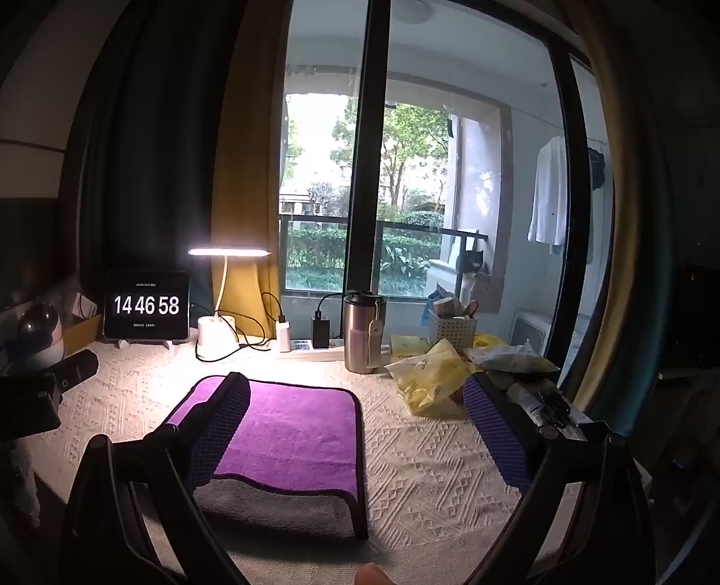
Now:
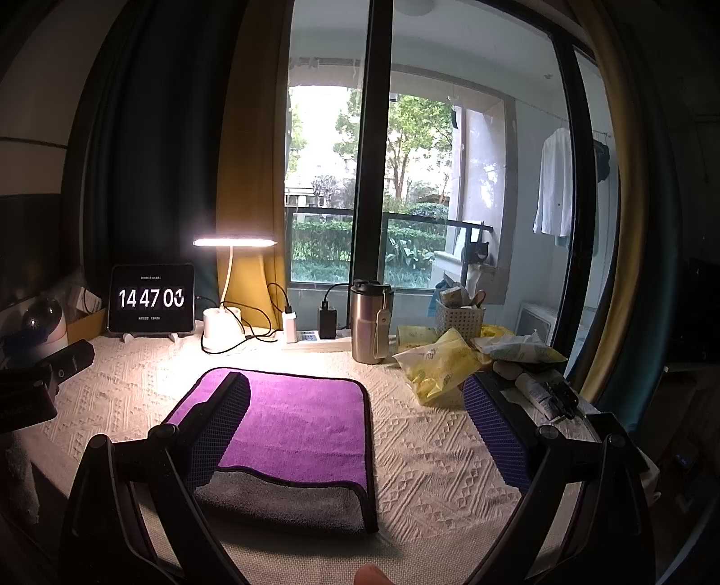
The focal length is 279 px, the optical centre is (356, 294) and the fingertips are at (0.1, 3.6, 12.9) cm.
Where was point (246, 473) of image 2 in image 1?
[238, 480]
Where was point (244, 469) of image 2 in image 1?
[236, 476]
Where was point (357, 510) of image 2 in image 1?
[347, 517]
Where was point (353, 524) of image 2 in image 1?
[343, 532]
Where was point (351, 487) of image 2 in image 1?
[342, 495]
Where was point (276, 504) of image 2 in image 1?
[267, 511]
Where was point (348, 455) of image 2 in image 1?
[340, 464]
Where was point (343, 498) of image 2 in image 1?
[333, 506]
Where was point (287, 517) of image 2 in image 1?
[279, 524]
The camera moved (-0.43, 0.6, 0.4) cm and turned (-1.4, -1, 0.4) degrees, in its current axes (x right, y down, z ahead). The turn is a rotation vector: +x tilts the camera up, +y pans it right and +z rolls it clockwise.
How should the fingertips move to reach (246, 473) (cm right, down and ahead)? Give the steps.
Same point in image 1: (238, 480)
Lens distortion: too large to triangulate
Depth by eye ≈ 24.4 cm
Right of the camera ≈ -12.2 cm
Down from the camera ≈ 19.8 cm
From the fingertips = (right, down, depth) − fingertips = (-12.2, 19.8, 24.4) − (0.1, 3.6, 12.9) = (-12.3, 16.2, 11.5) cm
Between the fingers? no
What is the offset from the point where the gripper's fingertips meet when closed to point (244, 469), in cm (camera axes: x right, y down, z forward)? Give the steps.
Same point in image 1: (236, 476)
Lens distortion: too large to triangulate
Depth by eye ≈ 24.8 cm
Right of the camera ≈ -12.5 cm
Down from the camera ≈ 19.6 cm
From the fingertips = (right, down, depth) − fingertips = (-12.5, 19.6, 24.8) − (0.1, 3.6, 12.9) = (-12.6, 16.0, 11.9) cm
Between the fingers? no
